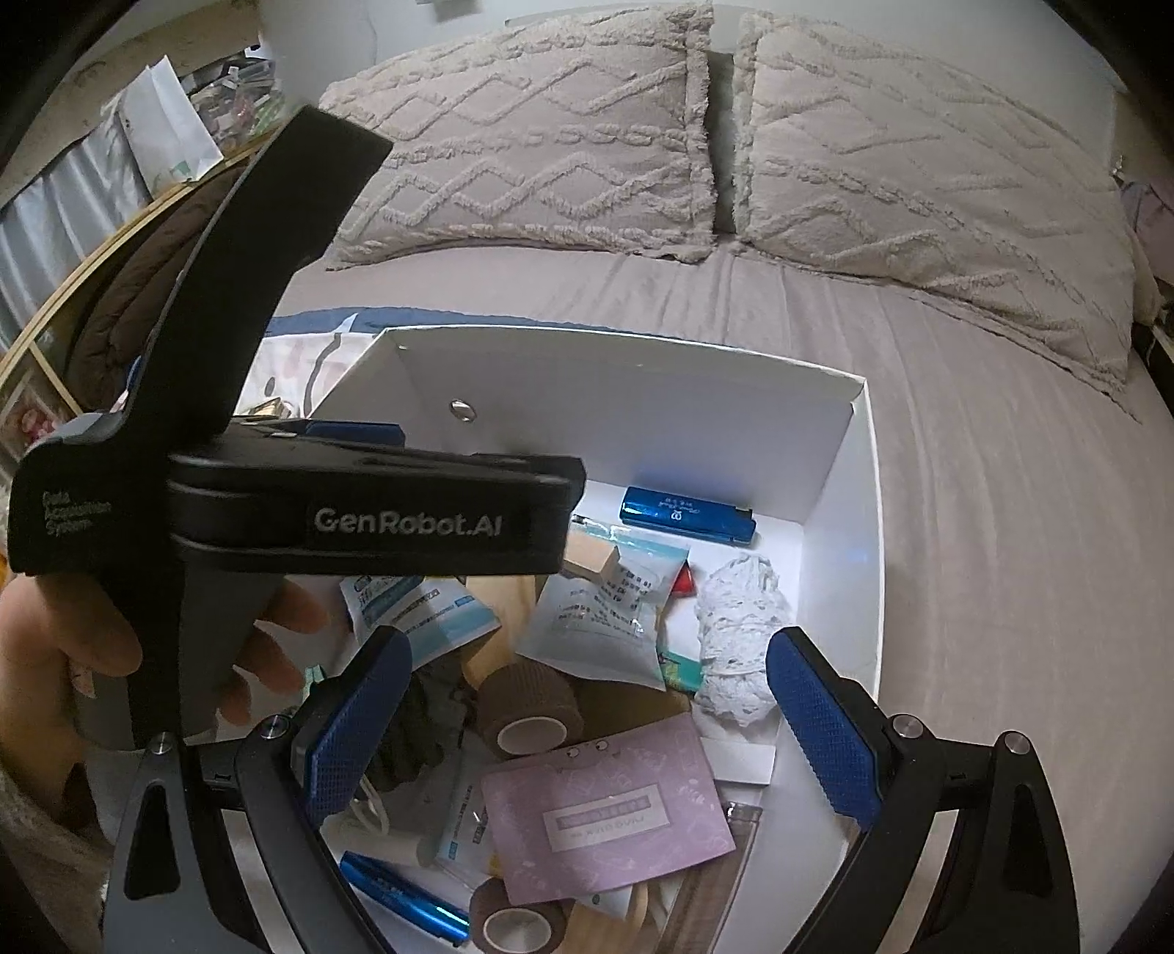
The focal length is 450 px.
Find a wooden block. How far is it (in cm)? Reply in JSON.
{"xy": [588, 558], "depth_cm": 21.0}
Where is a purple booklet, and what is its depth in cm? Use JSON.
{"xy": [621, 809], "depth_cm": 15.1}
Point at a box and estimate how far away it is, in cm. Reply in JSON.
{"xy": [772, 435], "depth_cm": 21.0}
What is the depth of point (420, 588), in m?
0.208
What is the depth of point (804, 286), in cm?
43.9
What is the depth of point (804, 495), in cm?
23.4
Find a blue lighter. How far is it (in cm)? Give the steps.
Location: (646, 508)
Endpoints: (622, 503), (754, 529)
Size in the image = sqrt((754 - 622)^2 + (529 - 503)^2) = 135 px
Actual size: about 7.9 cm
Distance = focal length * actual size / size in the image = 450 * 7.9 / 135 = 26.3 cm
